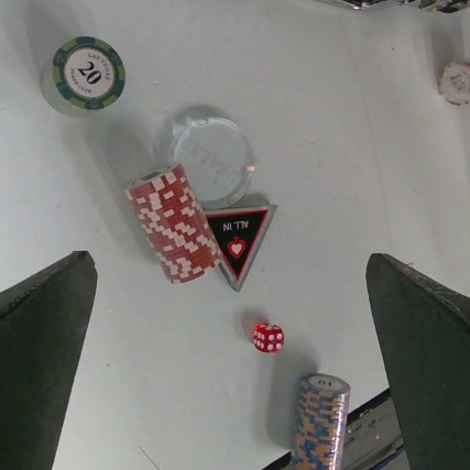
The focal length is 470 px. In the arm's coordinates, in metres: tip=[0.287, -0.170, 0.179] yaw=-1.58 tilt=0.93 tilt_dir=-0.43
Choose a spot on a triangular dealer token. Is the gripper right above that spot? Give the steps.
Triangular dealer token: at (239, 225)
Spot straight below the gripper: (100, 220)
Error right in the image ~ 0.098 m
Error up in the image ~ -0.007 m
Image right, in the arm's axes = (cos(yaw), sin(yaw)) = (cos(-1.58), sin(-1.58)) = (-0.009, -1.000)
Image up, in the arm's axes = (-sin(yaw), cos(yaw)) = (1.000, -0.009)
Move = error right * image right + error up * image up = 0.098 * (-0.009, -1.000) + (-0.007) * (1.000, -0.009) = (-0.008, -0.098) m
Goal = tip + move = (0.287, -0.170) + (-0.008, -0.098) = (0.279, -0.268) m
Length of the move = sqrt((-0.008)**2 + (-0.098)**2) = 0.098 m
Lined up (within 0.02 m)? 0.098 >= 0.02, so no
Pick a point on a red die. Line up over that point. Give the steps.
Red die: at (268, 332)
Spot straight below the gripper: (100, 220)
Error right in the image ~ 0.120 m
Error up in the image ~ -0.089 m
Image right, in the arm's axes = (cos(yaw), sin(yaw)) = (cos(-1.58), sin(-1.58)) = (-0.009, -1.000)
Image up, in the arm's axes = (-sin(yaw), cos(yaw)) = (1.000, -0.009)
Move = error right * image right + error up * image up = 0.120 * (-0.009, -1.000) + (-0.089) * (1.000, -0.009) = (-0.090, -0.119) m
Goal = tip + move = (0.287, -0.170) + (-0.090, -0.119) = (0.197, -0.289) m
Length of the move = sqrt((-0.090)**2 + (-0.119)**2) = 0.149 m
Lined up before moving (within 0.02 m)? 0.149 >= 0.02, so no
